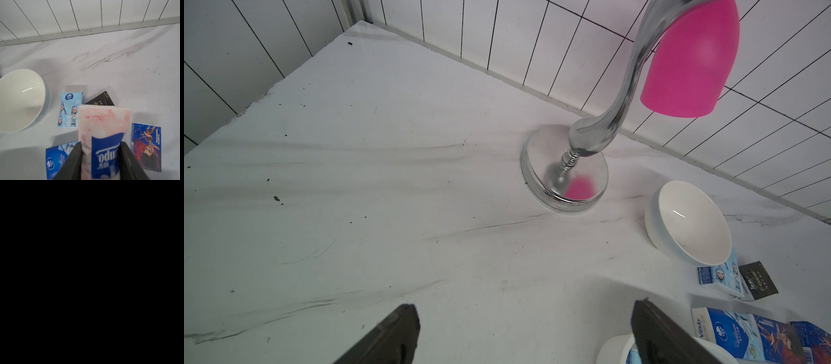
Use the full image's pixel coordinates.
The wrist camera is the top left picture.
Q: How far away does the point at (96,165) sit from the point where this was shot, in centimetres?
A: 7.5 centimetres.
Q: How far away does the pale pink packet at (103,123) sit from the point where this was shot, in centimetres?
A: 8.0 centimetres.
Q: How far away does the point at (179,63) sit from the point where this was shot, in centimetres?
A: 23.9 centimetres.
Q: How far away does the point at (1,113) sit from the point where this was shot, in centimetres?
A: 23.6 centimetres.
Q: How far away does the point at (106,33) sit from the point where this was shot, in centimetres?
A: 30.6 centimetres.
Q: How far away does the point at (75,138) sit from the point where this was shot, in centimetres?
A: 23.5 centimetres.
